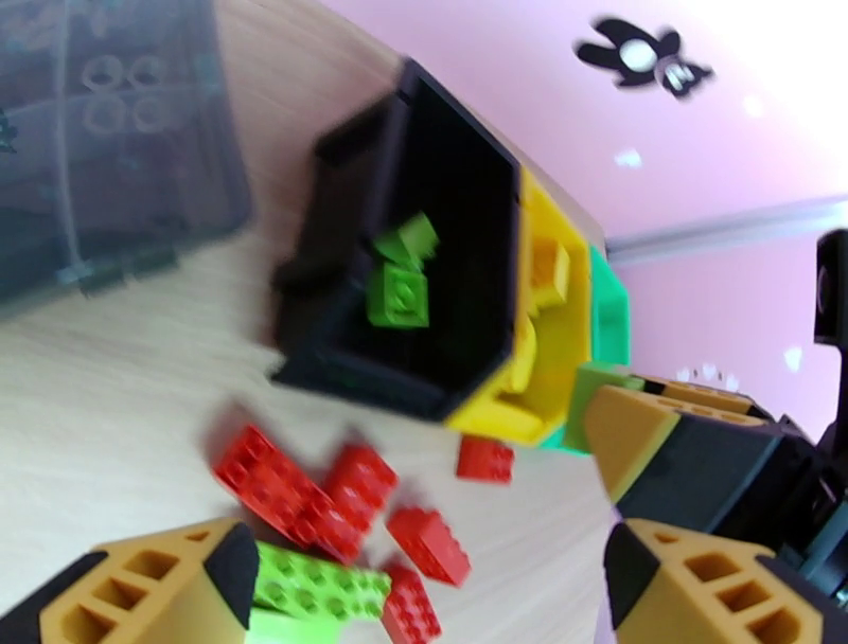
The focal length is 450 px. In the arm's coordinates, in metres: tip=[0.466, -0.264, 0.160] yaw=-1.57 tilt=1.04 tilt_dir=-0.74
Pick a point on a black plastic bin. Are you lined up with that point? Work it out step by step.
Black plastic bin: pixel (413, 155)
Spot straight below the gripper: (198, 474)
Offset right in the picture ~ 0.111 m
Offset up in the picture ~ 0.205 m
Picture right, in the arm's axes = (cos(yaw), sin(yaw)) = (cos(-1.57), sin(-1.57)) = (0.001, -1.000)
Picture up, in the arm's axes = (-sin(yaw), cos(yaw)) = (1.000, 0.001)
Move = offset right * picture right + offset up * picture up = 0.111 * (0.001, -1.000) + 0.205 * (1.000, 0.001) = (0.205, -0.111) m
Target = tip + move = (0.466, -0.264) + (0.205, -0.111) = (0.671, -0.375) m
Length of the move = sqrt(0.205**2 + (-0.111)**2) = 0.233 m
Lined up (within 0.02 m)? 0.233 >= 0.02, so no
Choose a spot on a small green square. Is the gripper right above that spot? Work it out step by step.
Small green square: pixel (399, 303)
Spot straight below the gripper: (198, 474)
Offset right in the picture ~ 0.106 m
Offset up in the picture ~ 0.100 m
Picture right, in the arm's axes = (cos(yaw), sin(yaw)) = (cos(-1.57), sin(-1.57)) = (0.001, -1.000)
Picture up, in the arm's axes = (-sin(yaw), cos(yaw)) = (1.000, 0.001)
Move = offset right * picture right + offset up * picture up = 0.106 * (0.001, -1.000) + 0.100 * (1.000, 0.001) = (0.100, -0.106) m
Target = tip + move = (0.466, -0.264) + (0.100, -0.106) = (0.566, -0.370) m
Length of the move = sqrt(0.100**2 + (-0.106)**2) = 0.146 m
Lined up (within 0.02 m)? 0.146 >= 0.02, so no
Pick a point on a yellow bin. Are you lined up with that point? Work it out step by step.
Yellow bin: pixel (536, 414)
Spot straight below the gripper: (198, 474)
Offset right in the picture ~ 0.255 m
Offset up in the picture ~ 0.037 m
Picture right, in the arm's axes = (cos(yaw), sin(yaw)) = (cos(-1.57), sin(-1.57)) = (0.001, -1.000)
Picture up, in the arm's axes = (-sin(yaw), cos(yaw)) = (1.000, 0.001)
Move = offset right * picture right + offset up * picture up = 0.255 * (0.001, -1.000) + 0.037 * (1.000, 0.001) = (0.037, -0.255) m
Target = tip + move = (0.466, -0.264) + (0.037, -0.255) = (0.503, -0.519) m
Length of the move = sqrt(0.037**2 + (-0.255)**2) = 0.258 m
Lined up (within 0.02 m)? 0.258 >= 0.02, so no
